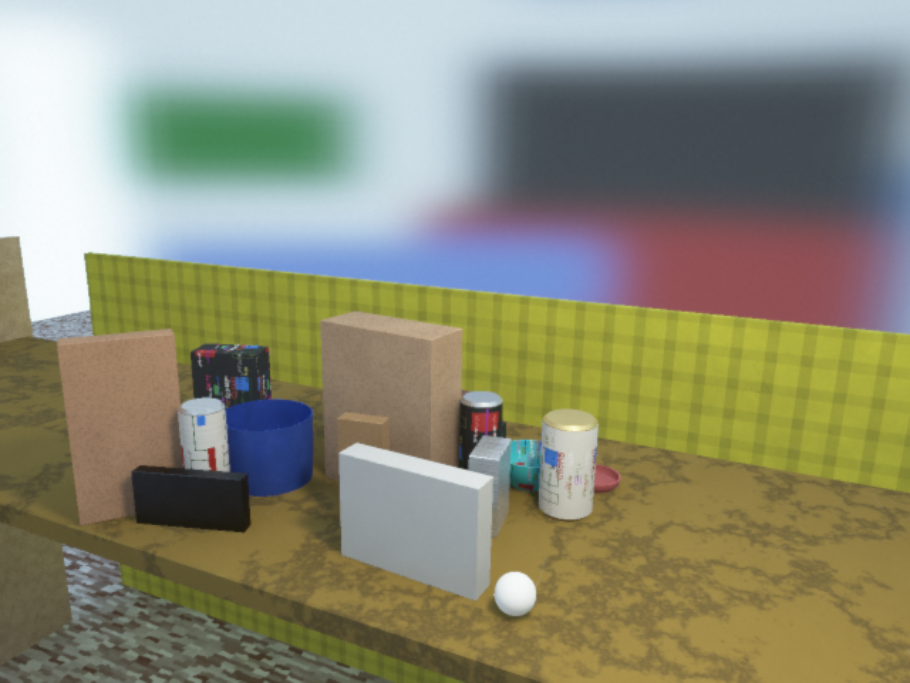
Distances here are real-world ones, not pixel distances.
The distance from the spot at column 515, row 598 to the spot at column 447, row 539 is 8.7cm.
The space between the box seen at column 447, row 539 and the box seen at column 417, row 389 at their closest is 10.4cm.
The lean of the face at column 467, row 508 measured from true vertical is 0°.
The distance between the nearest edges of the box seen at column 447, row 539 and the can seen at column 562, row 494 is 15.9cm.
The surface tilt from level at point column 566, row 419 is 1°.
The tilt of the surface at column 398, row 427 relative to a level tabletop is 90°.
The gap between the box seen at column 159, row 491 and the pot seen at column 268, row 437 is 6.7cm.
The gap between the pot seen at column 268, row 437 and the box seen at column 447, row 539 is 15.7cm.
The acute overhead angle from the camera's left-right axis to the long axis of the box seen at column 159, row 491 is 8°.
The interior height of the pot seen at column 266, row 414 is 8.3cm.
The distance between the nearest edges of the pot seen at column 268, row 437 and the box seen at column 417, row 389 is 1.5cm.
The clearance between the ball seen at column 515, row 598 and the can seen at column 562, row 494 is 16.8cm.
